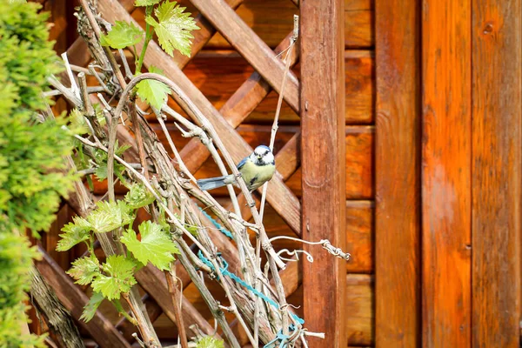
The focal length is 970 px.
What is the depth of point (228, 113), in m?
1.424
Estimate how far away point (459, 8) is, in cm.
161.2
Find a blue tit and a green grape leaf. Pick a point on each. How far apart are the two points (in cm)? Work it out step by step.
Blue tit: at (248, 170), depth ≈ 132.2 cm
Green grape leaf: at (150, 245), depth ≈ 118.9 cm
Difference across the image ≈ 14.9 cm
Depth difference = 132.2 - 118.9 = 13.3 cm
Total distance = sqrt(difference across the image^2 + depth difference^2) = sqrt(14.9^2 + 13.3^2) = 20.0 cm
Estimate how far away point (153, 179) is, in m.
1.227
